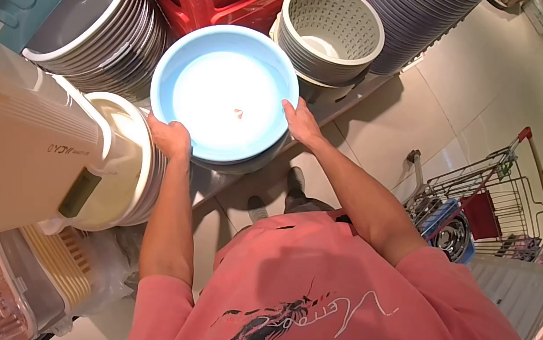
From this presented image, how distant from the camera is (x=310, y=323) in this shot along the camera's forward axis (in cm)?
24.2

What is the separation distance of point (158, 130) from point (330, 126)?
1.188 meters

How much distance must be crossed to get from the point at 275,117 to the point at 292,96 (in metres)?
0.073

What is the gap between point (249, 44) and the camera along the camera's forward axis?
2.022 ft

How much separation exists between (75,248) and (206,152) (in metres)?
0.480

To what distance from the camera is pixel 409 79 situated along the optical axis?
1.586m

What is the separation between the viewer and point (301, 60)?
624 mm

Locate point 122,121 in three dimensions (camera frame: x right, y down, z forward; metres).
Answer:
(-0.377, -0.134, 0.612)

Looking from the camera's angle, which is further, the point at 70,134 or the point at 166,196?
the point at 166,196

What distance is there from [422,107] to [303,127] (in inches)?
57.48

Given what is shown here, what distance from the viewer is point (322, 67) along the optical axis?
0.614 metres

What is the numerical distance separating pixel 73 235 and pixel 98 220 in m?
0.199

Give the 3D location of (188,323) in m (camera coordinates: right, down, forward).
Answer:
(-0.089, 0.171, 0.256)

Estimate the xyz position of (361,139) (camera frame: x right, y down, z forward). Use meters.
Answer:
(0.542, -0.190, 1.550)

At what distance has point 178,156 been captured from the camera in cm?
48.8

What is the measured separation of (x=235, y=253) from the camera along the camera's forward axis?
1.339 feet

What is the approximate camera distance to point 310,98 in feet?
2.980

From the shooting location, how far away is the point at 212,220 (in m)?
1.439

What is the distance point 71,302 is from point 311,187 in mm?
1227
